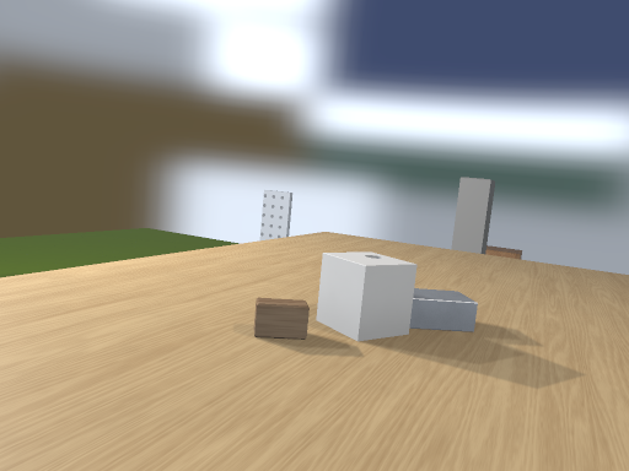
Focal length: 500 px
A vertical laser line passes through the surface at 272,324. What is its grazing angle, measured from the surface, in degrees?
0 degrees
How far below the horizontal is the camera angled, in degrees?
7 degrees
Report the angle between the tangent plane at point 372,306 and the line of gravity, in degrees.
0 degrees
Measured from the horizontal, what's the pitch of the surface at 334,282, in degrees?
90 degrees
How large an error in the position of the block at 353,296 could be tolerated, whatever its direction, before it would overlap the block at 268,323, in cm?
3 cm
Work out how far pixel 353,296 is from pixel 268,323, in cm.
8 cm
